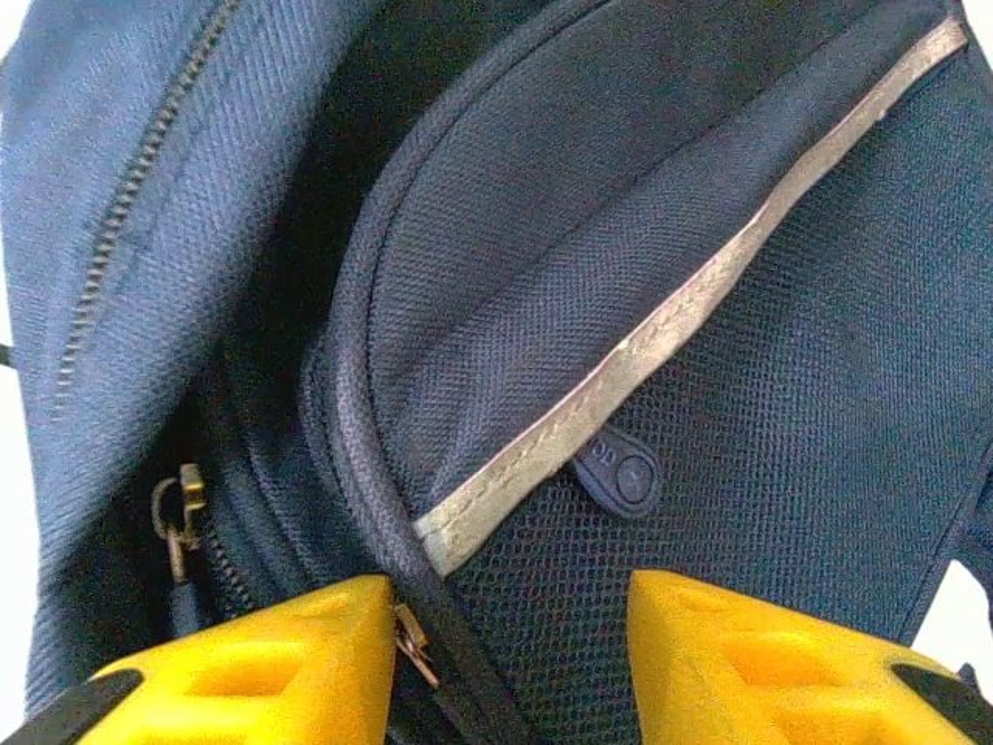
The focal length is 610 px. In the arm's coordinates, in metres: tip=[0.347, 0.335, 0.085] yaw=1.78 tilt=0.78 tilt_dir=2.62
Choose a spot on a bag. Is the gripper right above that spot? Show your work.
Bag: pixel (512, 303)
Where the gripper would land: (506, 604)
Error right in the image ≈ 0.002 m
Error up in the image ≈ 0.047 m
Image right, in the arm's axes = (cos(yaw), sin(yaw)) = (cos(1.78), sin(1.78)) = (-0.208, 0.978)
Image up, in the arm's axes = (-sin(yaw), cos(yaw)) = (-0.978, -0.208)
Move = error right × image right + error up × image up = 0.002 × (-0.208, 0.978) + 0.047 × (-0.978, -0.208) = (-0.046, -0.008) m
Target = tip + move = (0.347, 0.335) + (-0.046, -0.008) = (0.301, 0.327) m
Length of the move = √((-0.046)² + (-0.008)²) = 0.047 m
Lined up (within 0.02 m)? 0.047 ≥ 0.02, so no
